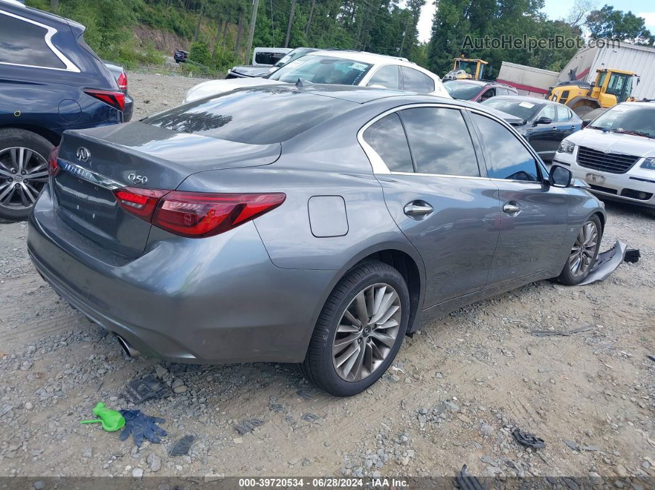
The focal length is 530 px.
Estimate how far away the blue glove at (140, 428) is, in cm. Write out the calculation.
Endpoints: (120, 433), (166, 433)
Actual size: about 22.5 cm
Size in the image = 166 - 120 = 46 px
Distance = focal length * actual size / size in the image = 530 * 22.5 / 46 = 259.2 cm
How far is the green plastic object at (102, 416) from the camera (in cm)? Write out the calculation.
Endpoints: (81, 421), (125, 423)
Actual size: about 21.5 cm
Size in the image = sqrt((125 - 81)^2 + (423 - 421)^2) = 44 px
Distance = focal length * actual size / size in the image = 530 * 21.5 / 44 = 259.0 cm
